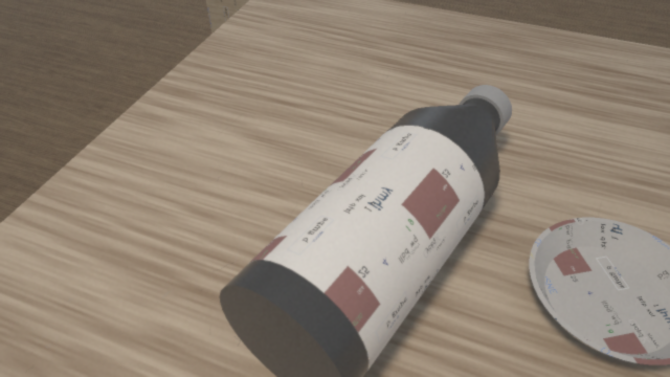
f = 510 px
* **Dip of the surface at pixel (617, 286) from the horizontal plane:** 0°
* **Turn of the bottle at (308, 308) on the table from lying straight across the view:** 54°
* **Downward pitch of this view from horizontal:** 45°
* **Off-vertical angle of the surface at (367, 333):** 27°
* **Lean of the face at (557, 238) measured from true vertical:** 35°
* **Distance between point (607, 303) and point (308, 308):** 16.1 centimeters
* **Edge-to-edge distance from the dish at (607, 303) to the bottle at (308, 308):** 3.1 centimeters
